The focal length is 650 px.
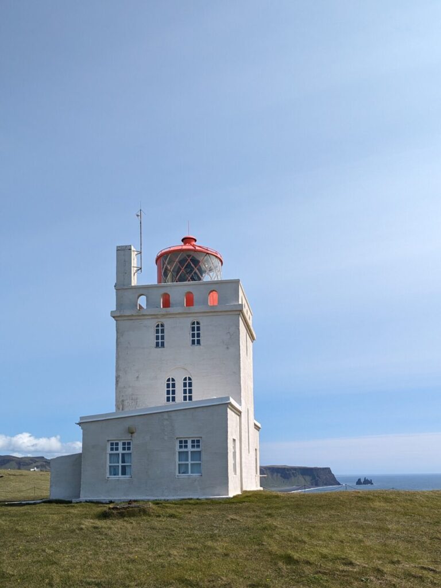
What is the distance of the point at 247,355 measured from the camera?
1198 inches

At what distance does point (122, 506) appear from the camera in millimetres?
19125

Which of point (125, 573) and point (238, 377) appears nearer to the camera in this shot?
point (125, 573)

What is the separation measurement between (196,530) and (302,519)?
3.14 metres

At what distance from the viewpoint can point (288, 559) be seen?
13.9m

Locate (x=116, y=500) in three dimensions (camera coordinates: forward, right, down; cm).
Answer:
(2311, -368, 729)

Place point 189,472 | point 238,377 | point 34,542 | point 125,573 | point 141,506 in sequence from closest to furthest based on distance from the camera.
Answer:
point 125,573, point 34,542, point 141,506, point 189,472, point 238,377

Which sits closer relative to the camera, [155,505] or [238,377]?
[155,505]

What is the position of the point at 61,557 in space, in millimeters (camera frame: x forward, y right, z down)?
(14180, -3452, 5716)

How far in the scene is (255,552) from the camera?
14398mm

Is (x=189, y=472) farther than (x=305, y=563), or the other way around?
(x=189, y=472)

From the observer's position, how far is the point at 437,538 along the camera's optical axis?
16.4 meters

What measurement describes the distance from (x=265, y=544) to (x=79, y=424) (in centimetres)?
1140

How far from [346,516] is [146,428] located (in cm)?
812

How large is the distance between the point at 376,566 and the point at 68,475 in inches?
588

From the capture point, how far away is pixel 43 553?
14617mm

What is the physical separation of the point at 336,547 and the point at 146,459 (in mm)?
9952

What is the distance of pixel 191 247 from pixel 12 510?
537 inches

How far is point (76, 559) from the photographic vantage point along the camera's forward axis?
46.1 ft

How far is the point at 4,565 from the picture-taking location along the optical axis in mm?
13719

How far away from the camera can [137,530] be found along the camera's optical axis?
16766 millimetres

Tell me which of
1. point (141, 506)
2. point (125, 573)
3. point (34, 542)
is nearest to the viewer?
point (125, 573)

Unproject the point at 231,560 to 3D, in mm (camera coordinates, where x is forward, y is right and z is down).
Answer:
(13781, 224, 5603)
